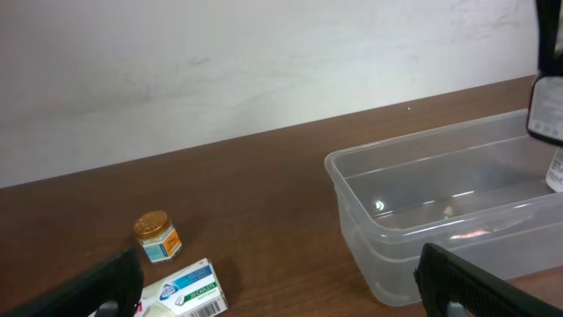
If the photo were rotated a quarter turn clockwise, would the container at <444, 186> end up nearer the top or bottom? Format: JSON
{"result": "bottom"}
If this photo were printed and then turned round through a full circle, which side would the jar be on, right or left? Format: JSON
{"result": "left"}
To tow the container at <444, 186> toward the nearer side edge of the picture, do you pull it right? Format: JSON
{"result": "yes"}
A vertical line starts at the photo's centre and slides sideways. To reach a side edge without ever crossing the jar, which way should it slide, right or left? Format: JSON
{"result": "right"}
